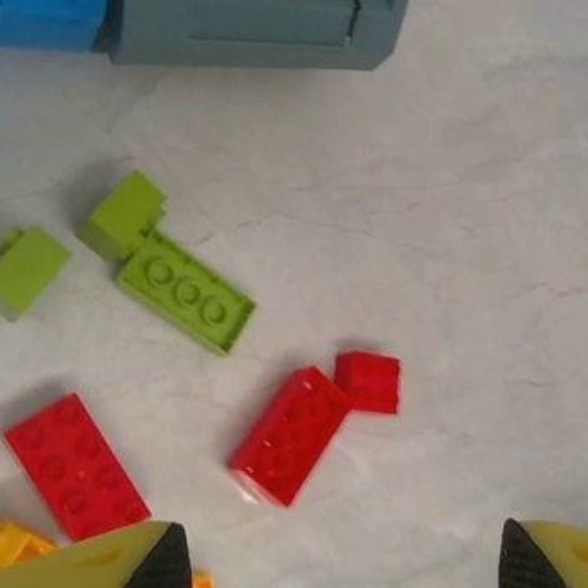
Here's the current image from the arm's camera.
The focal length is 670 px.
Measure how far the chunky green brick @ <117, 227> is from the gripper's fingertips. Close to 226 mm.
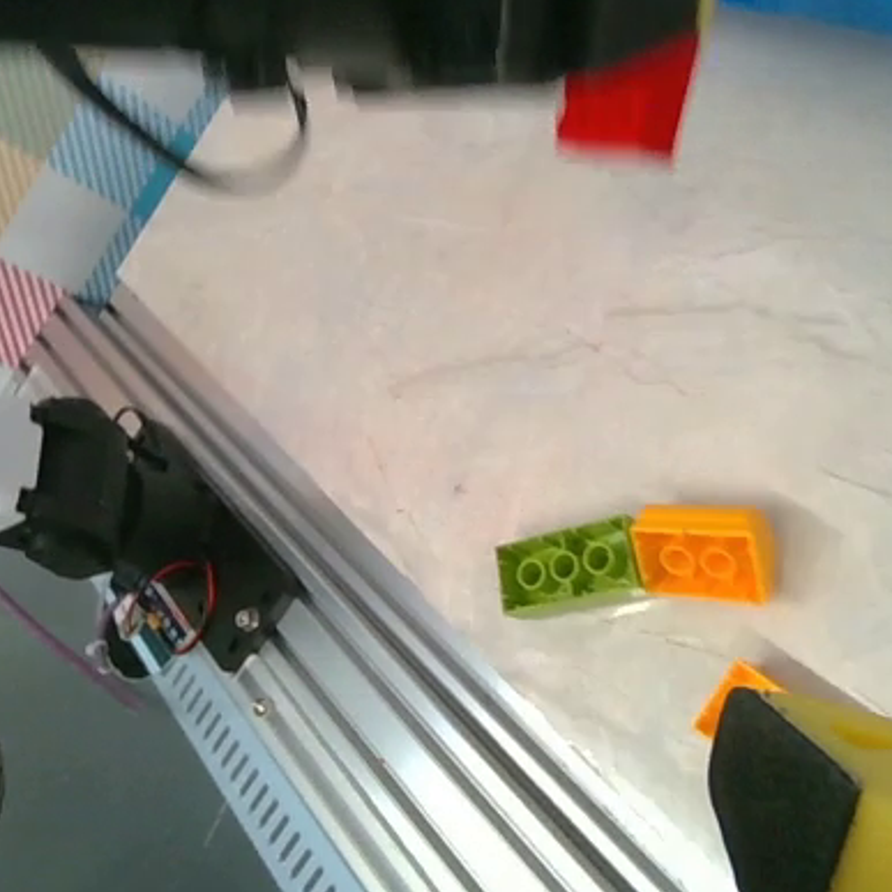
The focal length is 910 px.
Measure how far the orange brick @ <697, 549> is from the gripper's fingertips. Close to 298 mm.
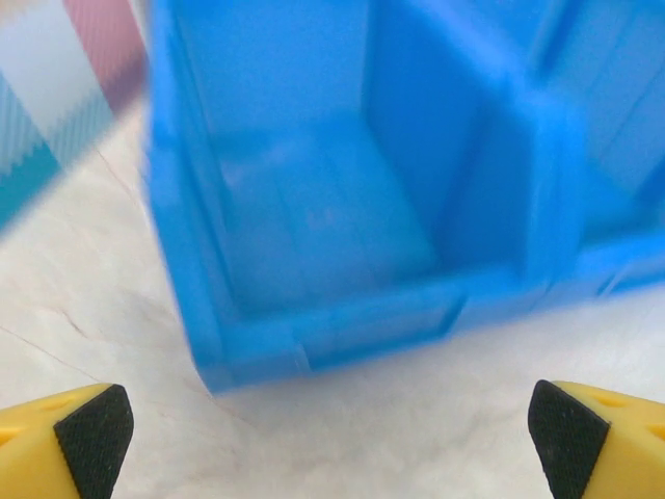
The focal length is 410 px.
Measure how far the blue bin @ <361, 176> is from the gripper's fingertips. Close to 227 mm.
